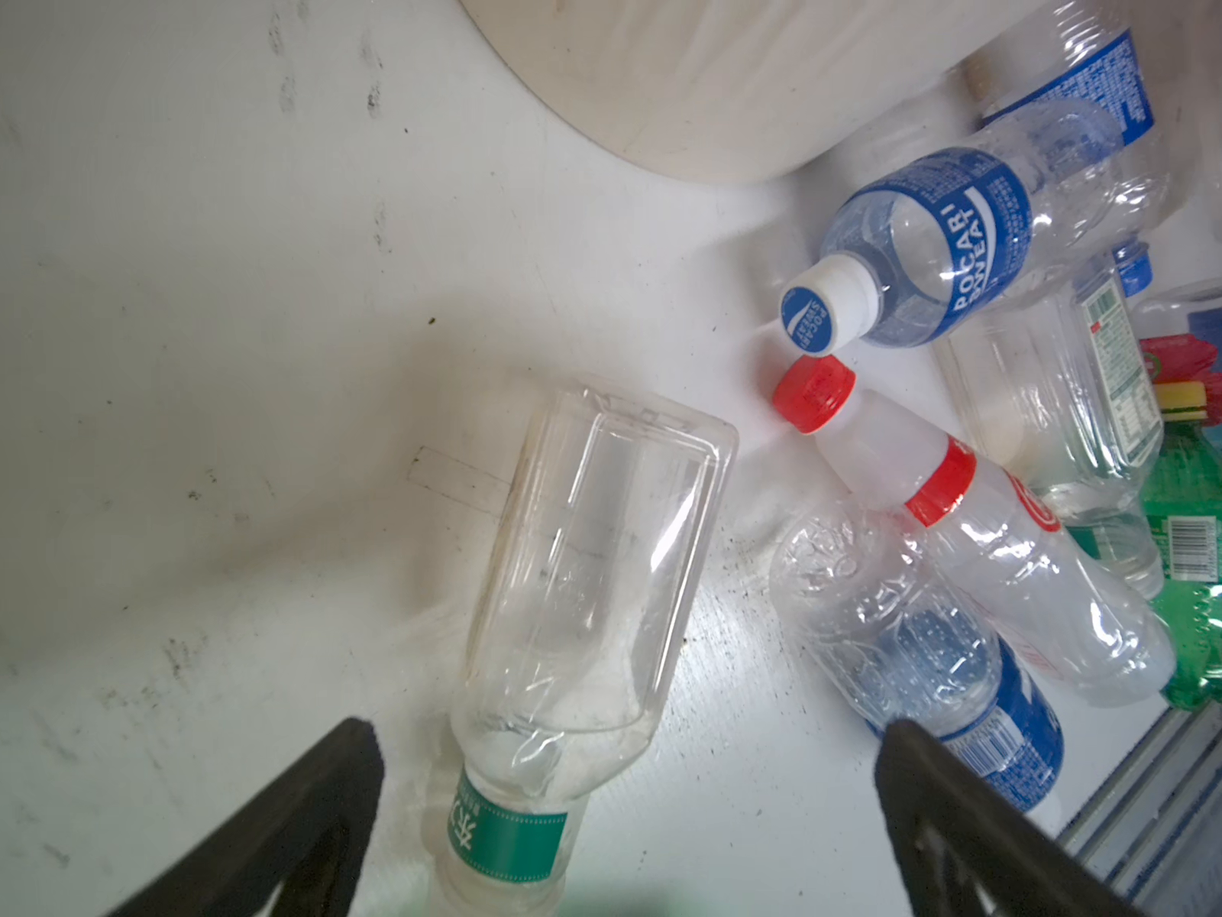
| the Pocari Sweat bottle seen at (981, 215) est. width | 56 millimeters |
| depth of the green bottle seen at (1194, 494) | 261 millimeters |
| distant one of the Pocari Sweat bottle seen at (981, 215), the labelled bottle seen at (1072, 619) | the labelled bottle |
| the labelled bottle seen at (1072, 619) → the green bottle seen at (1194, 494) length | 127 millimeters |
